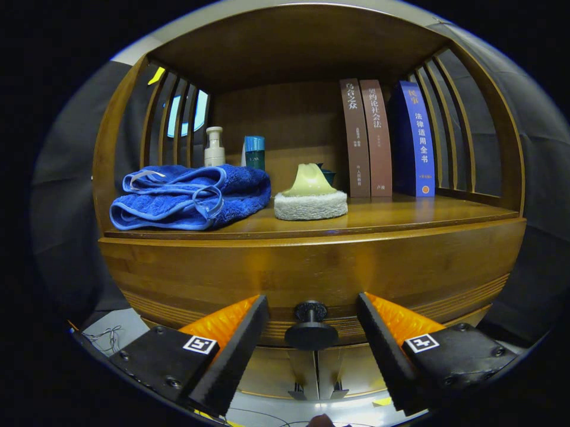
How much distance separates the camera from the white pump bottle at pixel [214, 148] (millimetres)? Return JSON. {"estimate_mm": 357}
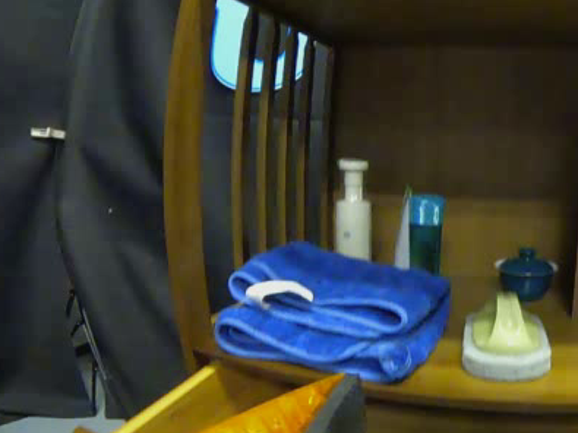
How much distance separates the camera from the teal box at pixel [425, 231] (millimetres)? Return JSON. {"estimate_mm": 518}
